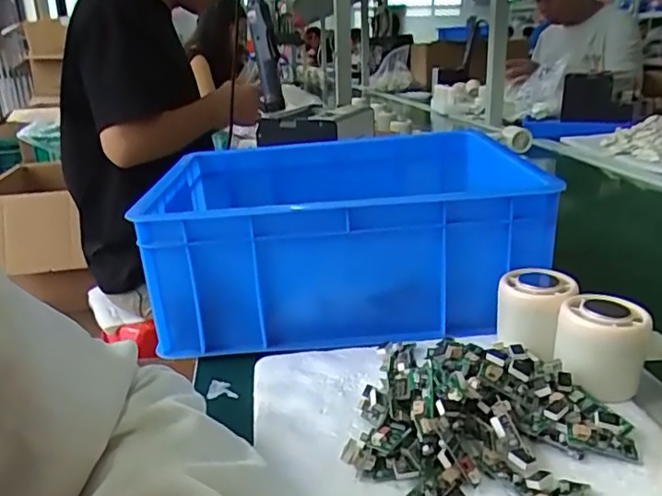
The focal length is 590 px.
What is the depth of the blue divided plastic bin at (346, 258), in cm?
58.0
